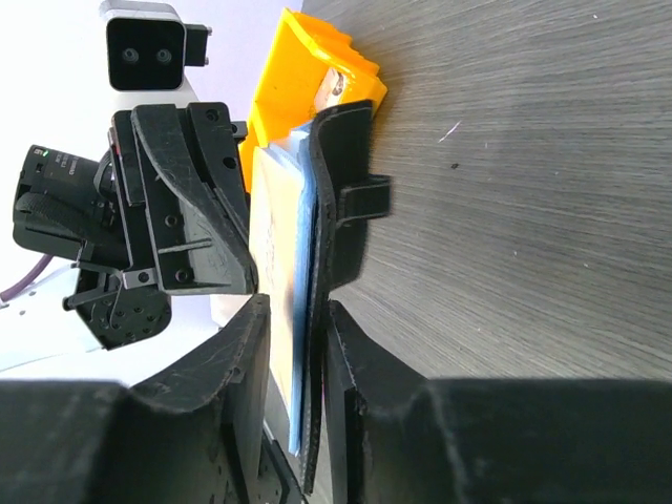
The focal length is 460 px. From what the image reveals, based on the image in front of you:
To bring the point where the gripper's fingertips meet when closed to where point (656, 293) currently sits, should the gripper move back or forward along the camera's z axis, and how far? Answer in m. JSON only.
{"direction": "forward", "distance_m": 0.057}

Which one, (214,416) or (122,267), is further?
(122,267)

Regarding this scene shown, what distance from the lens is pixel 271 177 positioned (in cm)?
15.2

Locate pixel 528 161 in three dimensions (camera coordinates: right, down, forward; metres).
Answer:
(0.113, -0.054, 0.276)

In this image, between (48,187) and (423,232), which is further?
(423,232)

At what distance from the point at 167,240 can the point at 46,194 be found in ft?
0.384

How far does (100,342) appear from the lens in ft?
1.125

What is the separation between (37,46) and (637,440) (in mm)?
788

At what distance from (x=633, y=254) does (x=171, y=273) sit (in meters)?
0.222

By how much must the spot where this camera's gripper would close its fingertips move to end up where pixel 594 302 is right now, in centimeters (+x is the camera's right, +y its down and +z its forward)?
(14.0, 0.8, 8.1)

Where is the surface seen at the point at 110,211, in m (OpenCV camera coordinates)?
(-0.155, -0.028, 0.301)

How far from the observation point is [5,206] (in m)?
0.643

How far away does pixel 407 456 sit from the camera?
37 millimetres

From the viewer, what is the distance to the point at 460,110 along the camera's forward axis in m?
0.335

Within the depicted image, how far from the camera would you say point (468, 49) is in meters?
0.337

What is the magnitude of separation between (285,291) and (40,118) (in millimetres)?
680

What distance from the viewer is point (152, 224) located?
8.93 inches

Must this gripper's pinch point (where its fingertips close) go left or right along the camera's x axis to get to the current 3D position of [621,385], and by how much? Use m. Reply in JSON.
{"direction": "right", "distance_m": 0.036}

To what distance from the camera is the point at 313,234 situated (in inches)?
4.65

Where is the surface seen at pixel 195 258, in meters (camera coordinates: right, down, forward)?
(-0.071, 0.003, 0.225)

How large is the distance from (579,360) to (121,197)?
0.821 ft

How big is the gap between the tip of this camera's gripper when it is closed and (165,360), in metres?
0.761

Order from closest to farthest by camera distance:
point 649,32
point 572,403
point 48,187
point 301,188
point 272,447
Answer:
point 572,403 → point 301,188 → point 649,32 → point 48,187 → point 272,447

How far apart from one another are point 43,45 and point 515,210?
0.674 meters

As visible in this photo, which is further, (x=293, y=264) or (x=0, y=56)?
(x=0, y=56)

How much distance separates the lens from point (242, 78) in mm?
736

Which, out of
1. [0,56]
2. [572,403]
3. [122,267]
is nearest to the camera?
[572,403]
